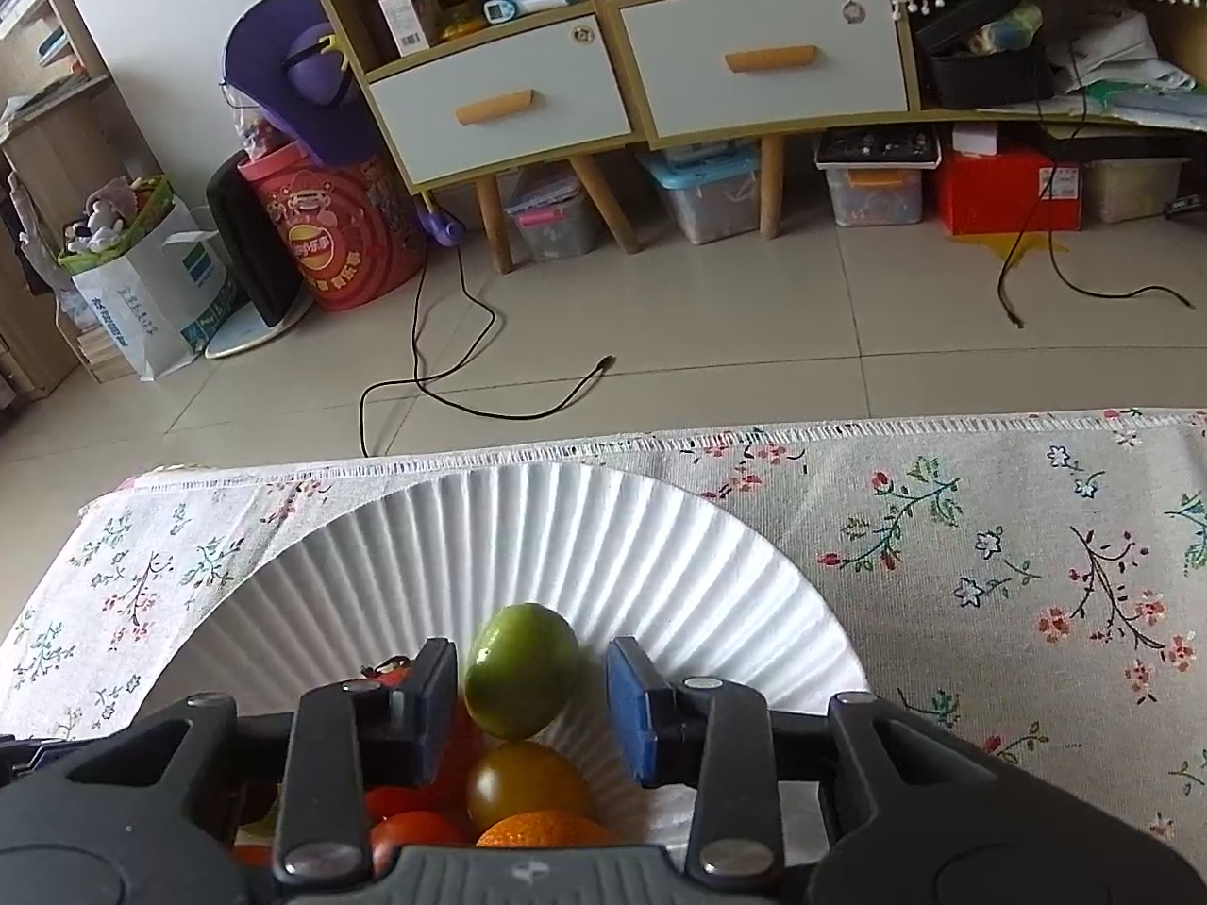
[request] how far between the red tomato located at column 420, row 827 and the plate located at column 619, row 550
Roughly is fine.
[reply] ~9 cm
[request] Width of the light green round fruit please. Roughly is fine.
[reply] ~3 cm
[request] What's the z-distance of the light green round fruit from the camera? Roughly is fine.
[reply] ~16 cm
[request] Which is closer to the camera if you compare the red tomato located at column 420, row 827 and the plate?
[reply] the red tomato
